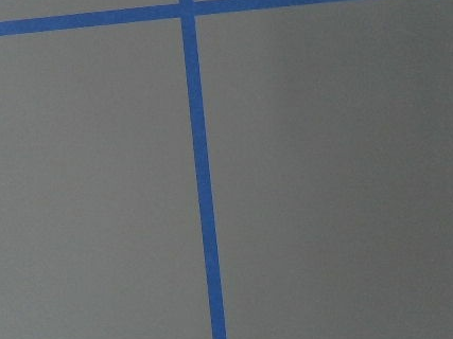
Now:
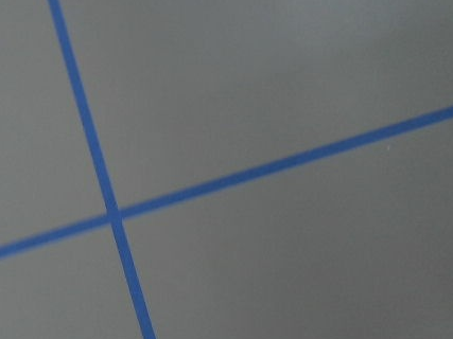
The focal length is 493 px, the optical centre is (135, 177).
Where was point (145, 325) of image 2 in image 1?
[197, 144]
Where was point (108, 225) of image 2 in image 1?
[178, 18]
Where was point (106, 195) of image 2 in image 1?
out of view
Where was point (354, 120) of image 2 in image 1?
out of view
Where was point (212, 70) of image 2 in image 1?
out of view
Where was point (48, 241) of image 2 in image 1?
[101, 25]
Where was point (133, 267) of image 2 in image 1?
[196, 76]
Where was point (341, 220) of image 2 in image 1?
[448, 69]
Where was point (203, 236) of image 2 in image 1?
[285, 56]
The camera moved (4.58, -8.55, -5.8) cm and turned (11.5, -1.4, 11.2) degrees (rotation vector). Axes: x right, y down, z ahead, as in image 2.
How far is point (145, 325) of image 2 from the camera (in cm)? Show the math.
Same point in image 1: (197, 144)
Lens distortion: small
Corrected for the turn = (197, 144) rotated by (-11.5, 1.4, -11.2) degrees = (212, 230)
Shift in y = 230 - 325 = -95 px
Pixels from centre = 230 - 177 = 53 px
Depth = (focal length * move down - pixels from centre * move ahead) / shift = (493 * (-8.55) - 53 * (-5.8)) / (-95) = (-4215.15 - (-307.4)) / (-95) = -3907.75 / (-95) = 41.1 cm
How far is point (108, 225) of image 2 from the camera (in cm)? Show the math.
Same point in image 1: (178, 18)
Lens distortion: small
Corrected for the turn = (178, 18) rotated by (-11.5, 1.4, -11.2) degrees = (167, 115)
Shift in y = 115 - 225 = -110 px
Pixels from centre = 115 - 177 = -62 px
Depth = (focal length * move down - pixels from centre * move ahead) / shift = (493 * (-8.55) - (-62) * (-5.8)) / (-110) = (-4215.15 - 359.6) / (-110) = -4574.75 / (-110) = 41.6 cm
